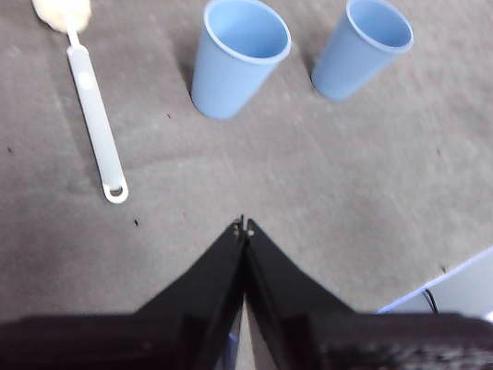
Question: In the image from the wrist camera, what shift lines the gripper up on the cup near <246, 40>? Use mm.
Answer: right 3 mm, up 26 mm

Question: Would the gripper have to move left or right to meet the brush handle?
Answer: left

